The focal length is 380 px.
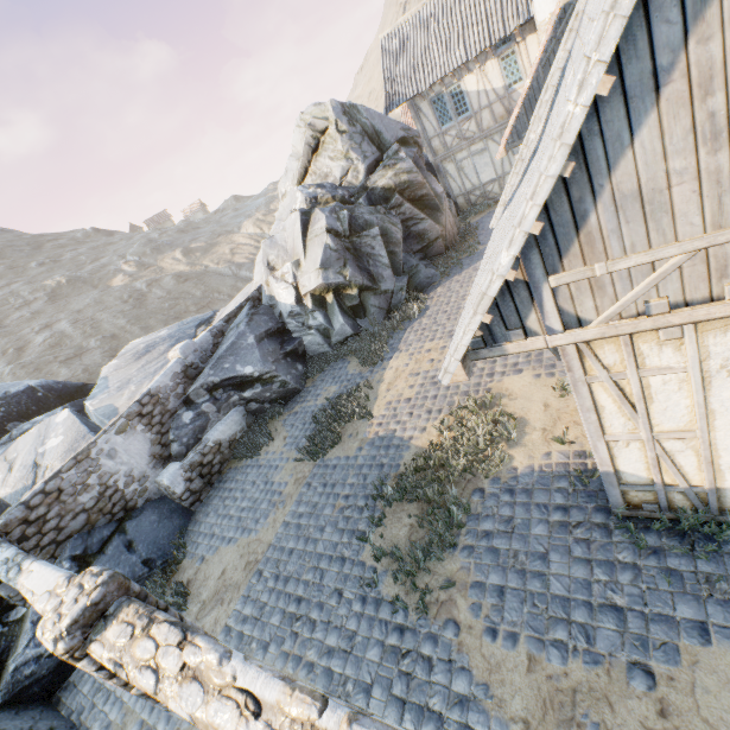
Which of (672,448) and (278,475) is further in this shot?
(278,475)

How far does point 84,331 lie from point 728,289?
50.6 metres

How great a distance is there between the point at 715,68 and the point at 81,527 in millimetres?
12016

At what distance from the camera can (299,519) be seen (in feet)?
26.1

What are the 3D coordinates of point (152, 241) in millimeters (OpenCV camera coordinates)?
(-37547, -21865, 66427)

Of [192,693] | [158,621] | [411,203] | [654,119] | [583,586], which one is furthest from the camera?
[411,203]

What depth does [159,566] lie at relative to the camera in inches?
341

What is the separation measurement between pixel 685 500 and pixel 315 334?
36.4 ft

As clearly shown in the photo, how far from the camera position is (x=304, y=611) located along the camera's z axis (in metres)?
6.21

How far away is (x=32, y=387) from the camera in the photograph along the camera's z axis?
1581cm

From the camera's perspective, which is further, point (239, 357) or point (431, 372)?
point (239, 357)

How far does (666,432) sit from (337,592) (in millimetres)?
5142

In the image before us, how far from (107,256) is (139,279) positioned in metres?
20.8

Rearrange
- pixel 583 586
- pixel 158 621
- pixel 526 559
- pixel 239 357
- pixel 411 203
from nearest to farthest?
pixel 158 621, pixel 583 586, pixel 526 559, pixel 239 357, pixel 411 203

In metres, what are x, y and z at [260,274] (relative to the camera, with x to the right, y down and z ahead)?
(-4.30, -3.73, 15.53)

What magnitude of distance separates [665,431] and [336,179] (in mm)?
14103

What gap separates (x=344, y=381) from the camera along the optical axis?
1170cm

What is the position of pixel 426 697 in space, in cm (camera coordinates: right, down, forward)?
(72, 391, 454)

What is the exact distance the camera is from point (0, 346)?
4281 centimetres

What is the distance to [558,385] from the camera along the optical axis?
7.18 m

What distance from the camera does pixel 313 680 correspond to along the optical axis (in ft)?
17.4

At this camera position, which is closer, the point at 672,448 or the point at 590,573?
the point at 672,448

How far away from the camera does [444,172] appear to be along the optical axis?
60.9 ft
